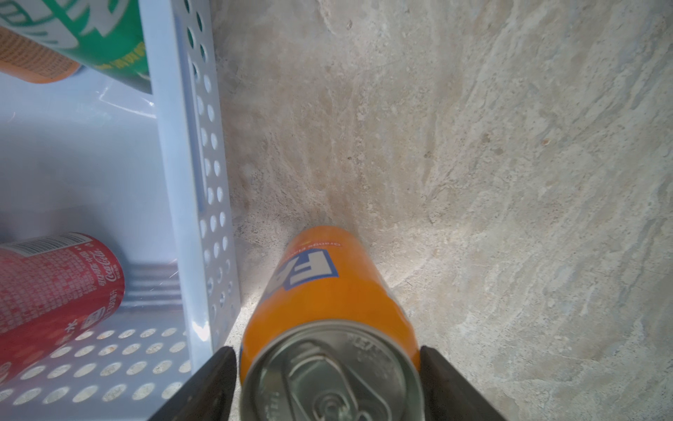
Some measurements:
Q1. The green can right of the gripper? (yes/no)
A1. No.

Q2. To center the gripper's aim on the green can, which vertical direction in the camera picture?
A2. Up.

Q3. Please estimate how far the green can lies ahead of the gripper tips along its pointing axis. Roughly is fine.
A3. Roughly 5 cm.

